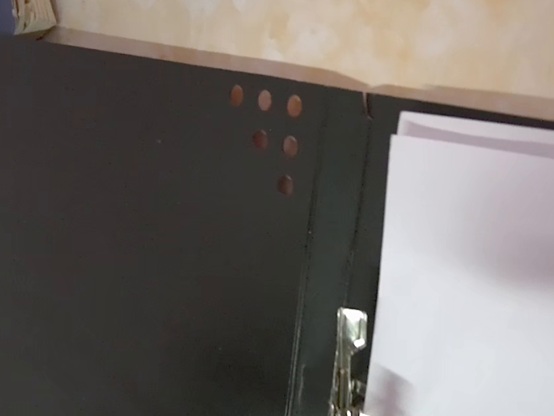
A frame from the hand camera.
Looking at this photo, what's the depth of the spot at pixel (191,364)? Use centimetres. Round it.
23

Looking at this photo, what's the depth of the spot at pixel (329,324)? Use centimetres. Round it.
18

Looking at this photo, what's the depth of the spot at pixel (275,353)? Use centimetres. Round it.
20

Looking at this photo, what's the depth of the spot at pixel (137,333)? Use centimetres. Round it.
26

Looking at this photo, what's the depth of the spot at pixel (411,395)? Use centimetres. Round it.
16

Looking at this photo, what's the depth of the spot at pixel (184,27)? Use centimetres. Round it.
23

